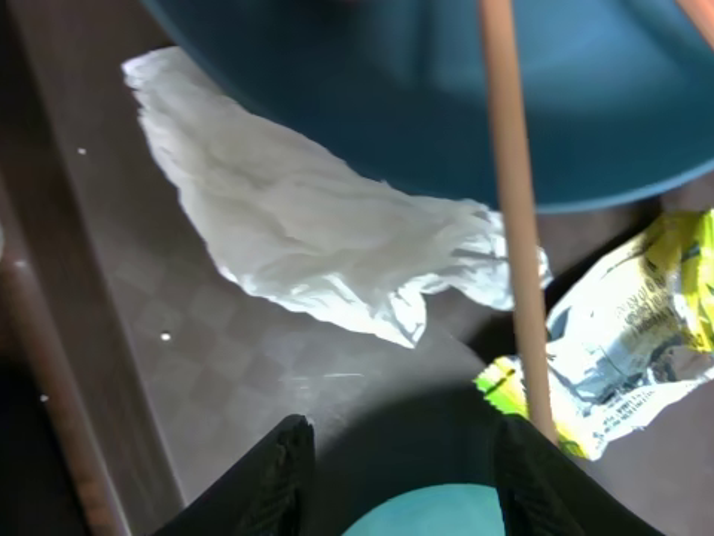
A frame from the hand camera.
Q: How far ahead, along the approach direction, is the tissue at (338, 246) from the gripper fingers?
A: approximately 5 centimetres
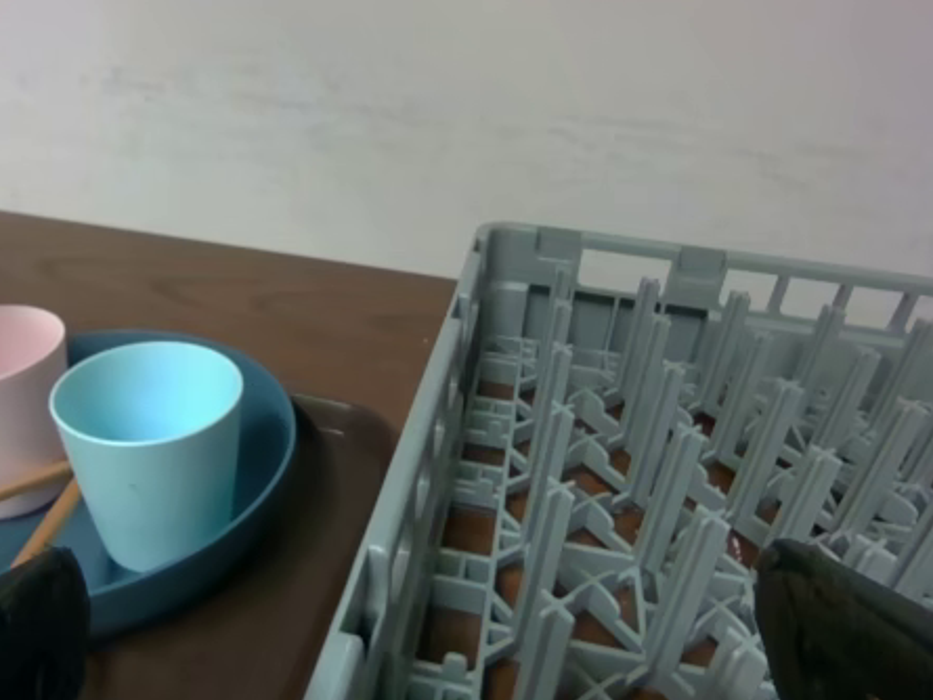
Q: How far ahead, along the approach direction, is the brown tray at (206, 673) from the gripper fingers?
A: approximately 12 centimetres
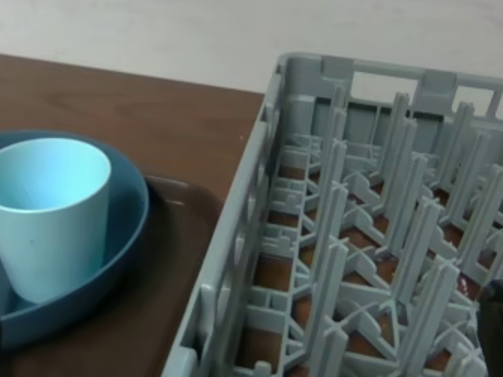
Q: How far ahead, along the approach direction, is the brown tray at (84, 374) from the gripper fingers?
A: approximately 12 centimetres
